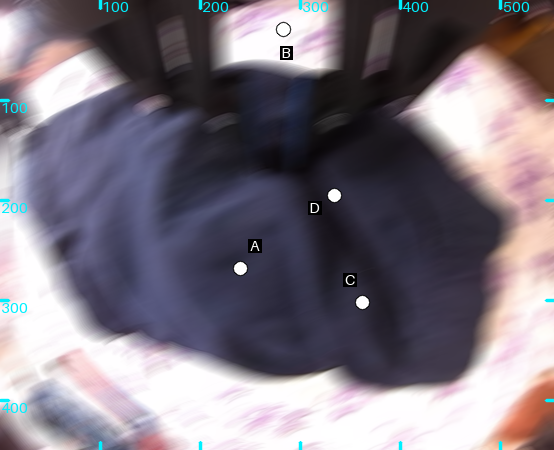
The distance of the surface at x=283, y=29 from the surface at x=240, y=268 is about 17.4 centimeters.
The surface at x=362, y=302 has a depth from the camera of 11.2 centimeters.
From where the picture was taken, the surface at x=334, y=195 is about 11.6 centimeters away.
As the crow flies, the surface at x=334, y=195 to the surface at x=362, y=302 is 6.1 centimeters.
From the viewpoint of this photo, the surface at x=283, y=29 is 12.2 centimeters away.
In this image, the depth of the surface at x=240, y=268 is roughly 11.9 centimeters.
